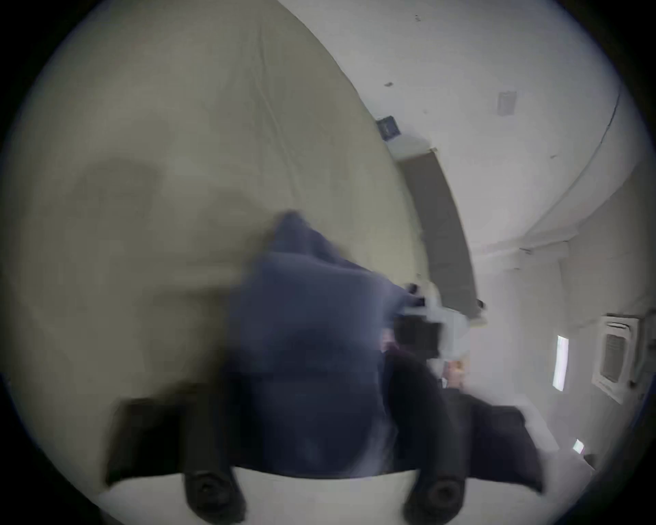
Is the camera more than 40 cm away from pixel (461, 282)?
yes
Is the camera more than 150 cm away from pixel (424, 232)?
no
Is the camera more than 180 cm away from pixel (407, 209)?
no
Is the camera more than 470 cm away from pixel (479, 207)?
no
